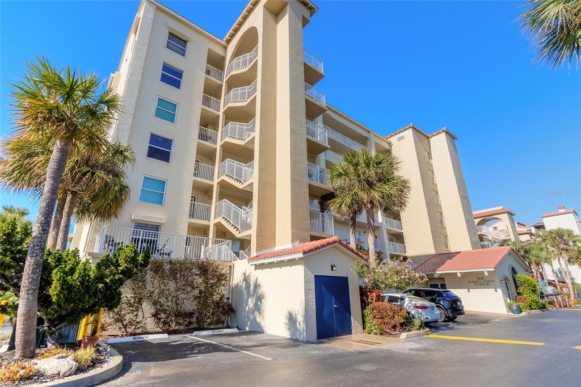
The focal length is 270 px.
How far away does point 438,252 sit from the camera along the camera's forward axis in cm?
2792

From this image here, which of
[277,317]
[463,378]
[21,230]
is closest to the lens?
[463,378]

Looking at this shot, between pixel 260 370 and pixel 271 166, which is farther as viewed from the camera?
pixel 271 166

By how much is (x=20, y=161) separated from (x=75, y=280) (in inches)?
245

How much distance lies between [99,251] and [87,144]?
6.04 meters

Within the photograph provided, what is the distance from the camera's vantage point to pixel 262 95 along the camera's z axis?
59.8 feet

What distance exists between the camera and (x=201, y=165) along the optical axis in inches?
759

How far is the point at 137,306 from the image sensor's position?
39.2ft

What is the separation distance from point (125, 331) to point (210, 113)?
15.3 metres

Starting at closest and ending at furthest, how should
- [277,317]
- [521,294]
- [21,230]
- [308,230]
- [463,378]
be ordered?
1. [463,378]
2. [21,230]
3. [277,317]
4. [308,230]
5. [521,294]

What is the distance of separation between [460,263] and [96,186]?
85.7ft

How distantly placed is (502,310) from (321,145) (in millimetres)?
18569

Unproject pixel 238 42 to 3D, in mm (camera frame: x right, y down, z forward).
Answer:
(-4305, -12403, 22172)

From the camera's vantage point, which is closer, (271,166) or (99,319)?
(99,319)

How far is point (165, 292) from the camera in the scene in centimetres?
1272

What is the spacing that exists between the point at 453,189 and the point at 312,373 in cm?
3288

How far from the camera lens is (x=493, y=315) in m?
19.5

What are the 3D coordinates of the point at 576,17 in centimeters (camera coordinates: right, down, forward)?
(762, -469, 720)

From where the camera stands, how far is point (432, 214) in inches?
1164

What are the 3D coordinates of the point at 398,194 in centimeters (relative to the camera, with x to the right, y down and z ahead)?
(620, 8, 1559)

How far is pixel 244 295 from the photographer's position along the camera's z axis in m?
14.1

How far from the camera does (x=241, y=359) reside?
772cm

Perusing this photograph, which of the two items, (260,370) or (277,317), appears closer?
(260,370)
